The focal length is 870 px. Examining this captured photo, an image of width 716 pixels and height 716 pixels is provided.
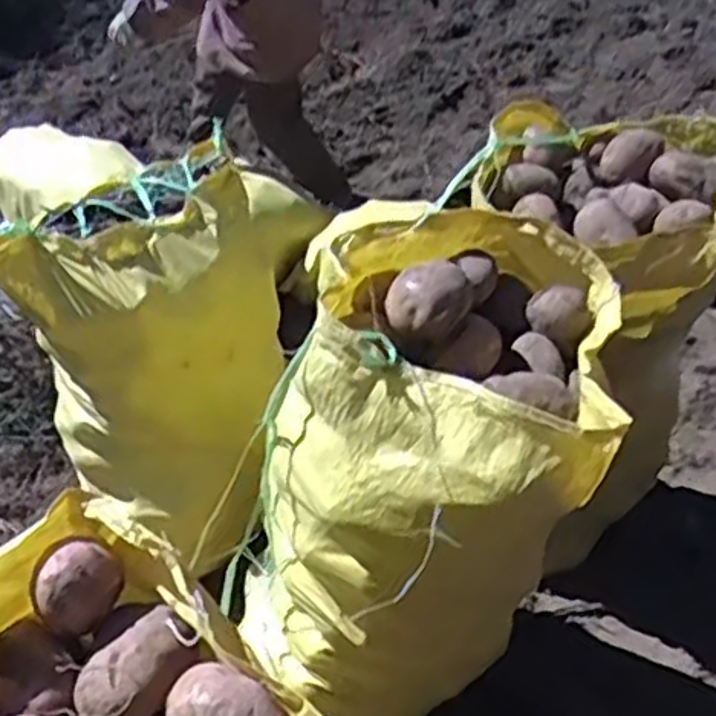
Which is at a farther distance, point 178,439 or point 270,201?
point 270,201

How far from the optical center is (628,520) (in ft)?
4.943

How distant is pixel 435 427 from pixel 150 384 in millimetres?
542

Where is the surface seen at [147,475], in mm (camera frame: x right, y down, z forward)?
(-335, 186, 1366)

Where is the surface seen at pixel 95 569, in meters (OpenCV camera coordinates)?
(-0.190, 0.153, 0.618)

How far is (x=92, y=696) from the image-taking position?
58.5cm

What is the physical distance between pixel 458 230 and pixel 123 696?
2.078 ft

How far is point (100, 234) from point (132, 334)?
0.141 metres

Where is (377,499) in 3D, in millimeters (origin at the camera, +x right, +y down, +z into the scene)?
(18, 134, 817)

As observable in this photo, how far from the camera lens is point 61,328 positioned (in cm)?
115.6

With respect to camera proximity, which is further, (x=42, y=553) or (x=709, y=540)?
(x=709, y=540)

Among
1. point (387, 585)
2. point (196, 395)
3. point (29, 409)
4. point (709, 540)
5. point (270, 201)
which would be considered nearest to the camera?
point (387, 585)

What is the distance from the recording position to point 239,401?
1.266m

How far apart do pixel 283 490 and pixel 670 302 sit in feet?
1.742

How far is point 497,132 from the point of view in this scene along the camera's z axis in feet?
4.044

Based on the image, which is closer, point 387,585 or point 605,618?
point 387,585

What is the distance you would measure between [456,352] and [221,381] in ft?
1.338

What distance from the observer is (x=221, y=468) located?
129.1cm

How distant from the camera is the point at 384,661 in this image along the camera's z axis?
3.487ft

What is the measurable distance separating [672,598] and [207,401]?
84.6 centimetres

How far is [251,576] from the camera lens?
1.269 m

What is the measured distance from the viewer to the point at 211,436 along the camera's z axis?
125.9 cm

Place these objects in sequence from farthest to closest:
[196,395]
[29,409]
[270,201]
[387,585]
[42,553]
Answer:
[270,201]
[29,409]
[196,395]
[387,585]
[42,553]
